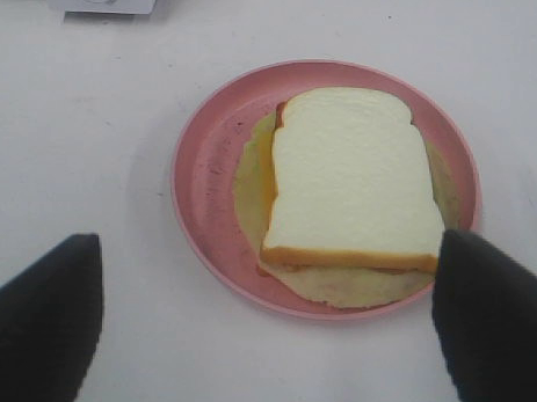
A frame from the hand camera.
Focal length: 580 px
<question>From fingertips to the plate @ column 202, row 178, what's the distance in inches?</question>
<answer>11.8 inches</answer>
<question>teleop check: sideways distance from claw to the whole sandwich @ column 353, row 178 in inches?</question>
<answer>2.3 inches right</answer>
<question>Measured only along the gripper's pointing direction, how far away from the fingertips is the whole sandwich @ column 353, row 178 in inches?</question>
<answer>8.8 inches</answer>
